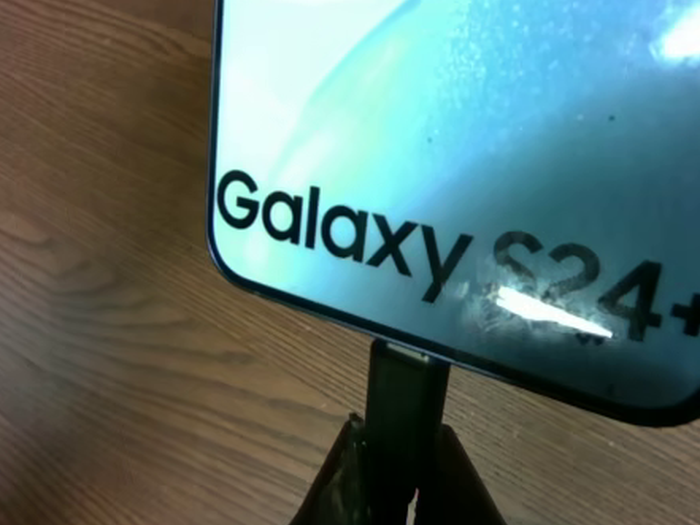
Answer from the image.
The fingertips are 16.1 cm off the table.
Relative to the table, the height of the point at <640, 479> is 0.0 cm.
